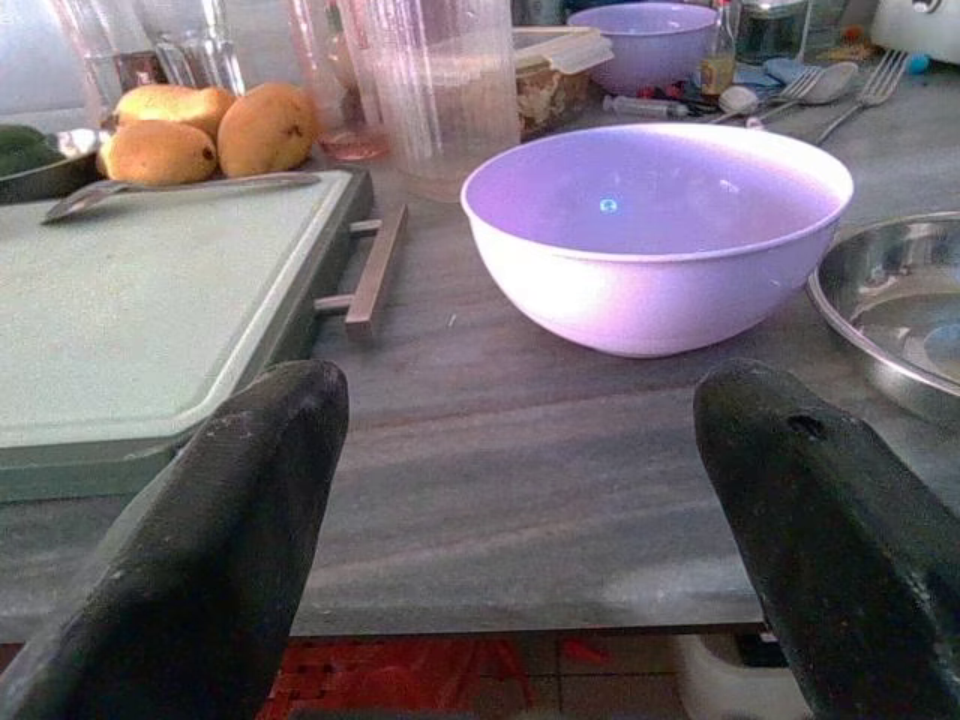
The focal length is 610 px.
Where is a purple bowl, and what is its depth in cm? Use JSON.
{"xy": [654, 225], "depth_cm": 26.5}
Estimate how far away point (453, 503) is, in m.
0.19
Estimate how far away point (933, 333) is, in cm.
21.7
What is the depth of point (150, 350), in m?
0.24
